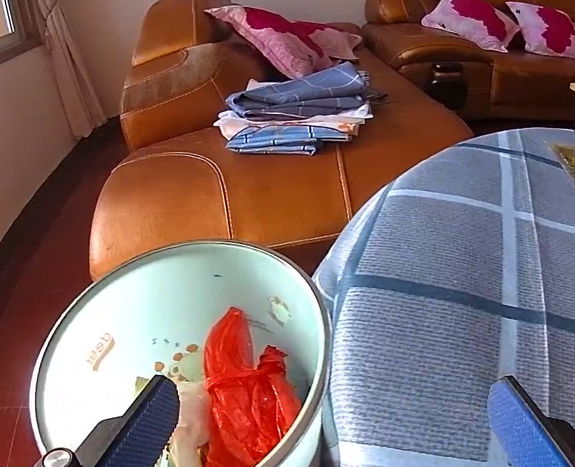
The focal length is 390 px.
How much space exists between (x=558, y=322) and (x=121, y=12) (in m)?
2.752

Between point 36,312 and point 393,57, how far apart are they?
1839mm

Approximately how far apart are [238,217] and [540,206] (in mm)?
623

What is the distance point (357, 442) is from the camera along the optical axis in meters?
0.156

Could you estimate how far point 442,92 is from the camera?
161.8cm

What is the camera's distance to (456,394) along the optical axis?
162 mm

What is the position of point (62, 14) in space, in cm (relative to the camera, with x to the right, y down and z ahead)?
(-149.4, -145.1, 190.4)

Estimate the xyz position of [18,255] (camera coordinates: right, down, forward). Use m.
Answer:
(-1.306, 0.065, 1.536)

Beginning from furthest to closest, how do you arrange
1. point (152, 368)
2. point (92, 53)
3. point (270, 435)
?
point (92, 53), point (152, 368), point (270, 435)

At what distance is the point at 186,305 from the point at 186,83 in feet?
3.032

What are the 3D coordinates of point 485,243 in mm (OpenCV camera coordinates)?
(137, 5, 245)

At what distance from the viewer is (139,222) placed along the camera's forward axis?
843mm

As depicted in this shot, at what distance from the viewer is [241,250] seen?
12.02 inches

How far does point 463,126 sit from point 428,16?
1.334 metres

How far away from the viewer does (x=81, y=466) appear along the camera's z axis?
6.4 cm

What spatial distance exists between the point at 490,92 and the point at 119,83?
7.487 feet

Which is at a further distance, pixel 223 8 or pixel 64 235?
pixel 64 235

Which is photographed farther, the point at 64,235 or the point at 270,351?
the point at 64,235

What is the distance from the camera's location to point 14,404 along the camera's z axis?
0.884 metres

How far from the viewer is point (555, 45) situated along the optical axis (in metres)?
1.655

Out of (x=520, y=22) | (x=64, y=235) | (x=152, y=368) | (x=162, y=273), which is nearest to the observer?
(x=162, y=273)

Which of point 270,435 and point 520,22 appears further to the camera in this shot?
point 520,22

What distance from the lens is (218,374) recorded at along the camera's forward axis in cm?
29.1
